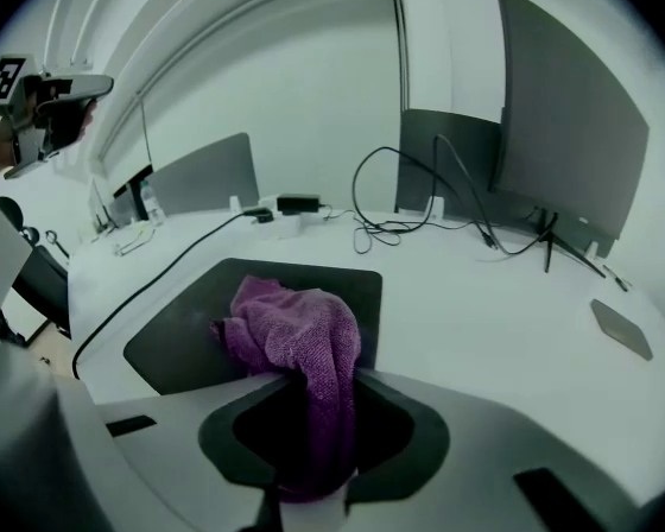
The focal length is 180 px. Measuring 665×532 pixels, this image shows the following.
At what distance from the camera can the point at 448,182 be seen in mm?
364

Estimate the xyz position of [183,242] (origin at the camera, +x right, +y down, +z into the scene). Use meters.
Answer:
(-0.387, -0.065, 0.385)

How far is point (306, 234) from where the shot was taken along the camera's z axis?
351 mm

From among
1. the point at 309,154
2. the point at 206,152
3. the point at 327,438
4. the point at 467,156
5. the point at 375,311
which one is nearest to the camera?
the point at 327,438

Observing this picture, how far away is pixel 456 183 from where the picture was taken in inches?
14.11

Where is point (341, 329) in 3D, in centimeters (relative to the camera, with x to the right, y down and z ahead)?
(0.5, 3.8, 10.3)

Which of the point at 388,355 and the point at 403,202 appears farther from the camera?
the point at 403,202

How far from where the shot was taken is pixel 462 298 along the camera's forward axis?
0.184 metres

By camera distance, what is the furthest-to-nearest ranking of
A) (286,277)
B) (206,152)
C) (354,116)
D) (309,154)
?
(309,154)
(354,116)
(206,152)
(286,277)

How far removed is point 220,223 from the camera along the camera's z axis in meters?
0.488

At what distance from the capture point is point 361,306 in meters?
0.181

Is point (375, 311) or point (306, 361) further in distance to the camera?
point (375, 311)

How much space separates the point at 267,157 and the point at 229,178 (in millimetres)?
286

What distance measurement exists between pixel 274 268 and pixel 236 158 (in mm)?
481

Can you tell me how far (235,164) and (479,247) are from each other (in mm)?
691

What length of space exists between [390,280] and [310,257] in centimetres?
12.4

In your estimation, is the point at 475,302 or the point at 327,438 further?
the point at 475,302

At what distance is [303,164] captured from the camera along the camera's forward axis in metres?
0.708

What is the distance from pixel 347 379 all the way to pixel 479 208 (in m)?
0.498

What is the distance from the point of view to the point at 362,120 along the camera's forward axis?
0.558m

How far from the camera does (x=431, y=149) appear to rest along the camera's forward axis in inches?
13.32

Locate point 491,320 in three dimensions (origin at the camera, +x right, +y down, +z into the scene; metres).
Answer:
(0.172, 0.056, 0.153)

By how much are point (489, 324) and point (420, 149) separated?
0.381 metres
